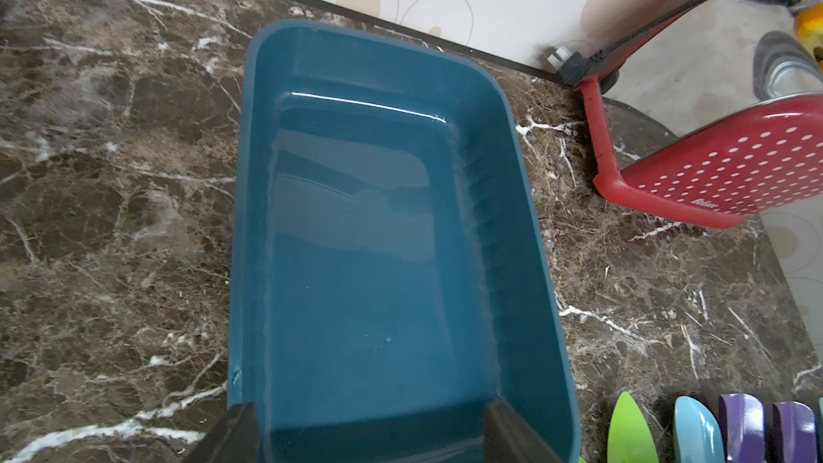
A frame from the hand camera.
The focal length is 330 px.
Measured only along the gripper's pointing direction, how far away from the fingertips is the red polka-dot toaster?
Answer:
27.5 centimeters
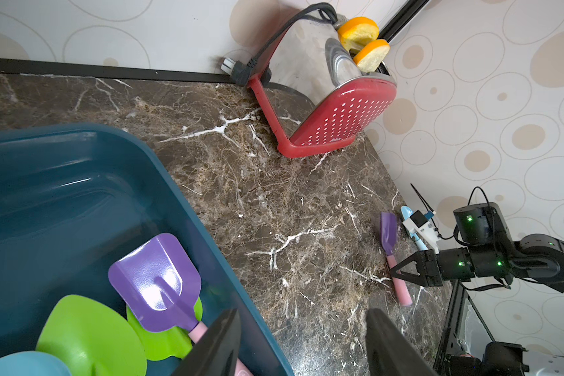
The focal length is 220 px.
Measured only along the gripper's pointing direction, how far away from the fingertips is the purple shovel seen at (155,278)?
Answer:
11.0 centimeters
